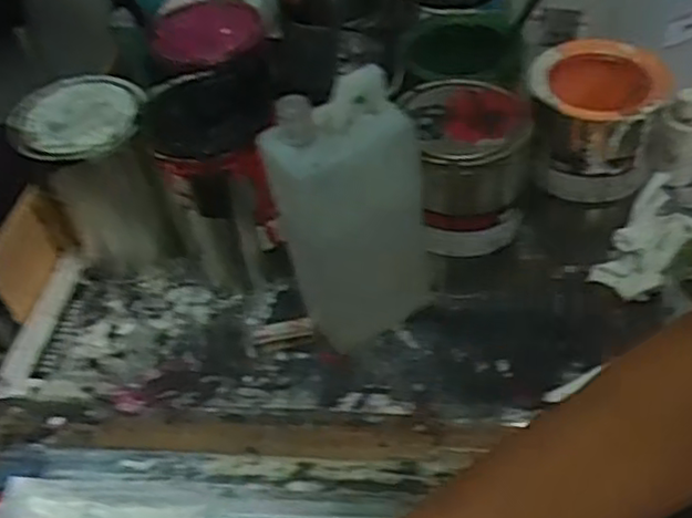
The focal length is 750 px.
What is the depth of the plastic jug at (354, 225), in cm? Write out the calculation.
Edge pixels: (288, 96), (358, 346)
Physical size ≈ 19.4 cm
Size in pixels = √((358 - 288)² + (346 - 96)²) = 260 px
Depth = focal length × physical size / size in pixels = 750 × 19.4 / 260 = 56.0 cm
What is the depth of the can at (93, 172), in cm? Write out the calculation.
Edge pixels: (71, 76), (116, 271)
Physical size ≈ 17.7 cm
Size in pixels = √((116 - 71)² + (271 - 76)²) = 200 px
Depth = focal length × physical size / size in pixels = 750 × 17.7 / 200 = 66.4 cm
